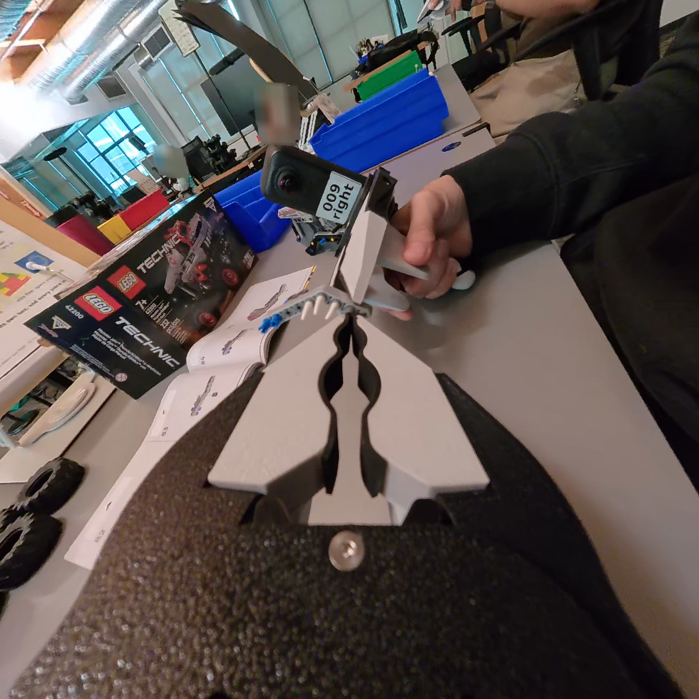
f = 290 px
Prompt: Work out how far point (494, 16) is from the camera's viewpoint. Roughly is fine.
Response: Roughly 213 cm.

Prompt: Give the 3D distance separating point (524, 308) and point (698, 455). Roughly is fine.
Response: Best guess: 13 cm.

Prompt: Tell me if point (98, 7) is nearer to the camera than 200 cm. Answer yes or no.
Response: no

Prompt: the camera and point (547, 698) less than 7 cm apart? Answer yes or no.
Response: yes

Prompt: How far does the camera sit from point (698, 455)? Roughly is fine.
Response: 13 cm from the camera.

